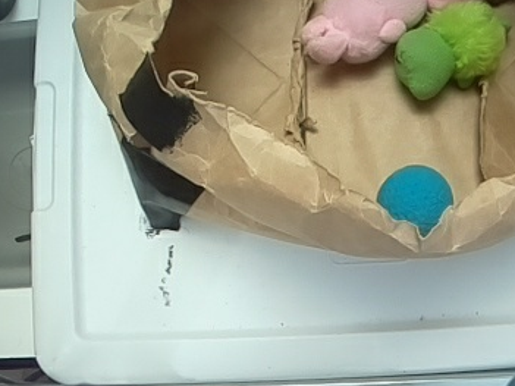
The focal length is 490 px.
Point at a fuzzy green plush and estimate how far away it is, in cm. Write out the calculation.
Position in the image: (458, 46)
Edges: (399, 79), (501, 20)
Apparent size = sqrt((501 - 399)^2 + (79 - 20)^2) = 118 px
True size ≈ 6.4 cm
Distance from the camera = focal length * true size / apparent size = 490 * 6.4 / 118 = 26.6 cm
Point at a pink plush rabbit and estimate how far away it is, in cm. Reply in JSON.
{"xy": [363, 18], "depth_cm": 26.5}
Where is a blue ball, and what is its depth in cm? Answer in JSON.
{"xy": [415, 194], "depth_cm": 25.0}
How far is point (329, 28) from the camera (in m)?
0.269
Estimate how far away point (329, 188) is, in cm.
16.5
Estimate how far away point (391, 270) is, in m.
0.286
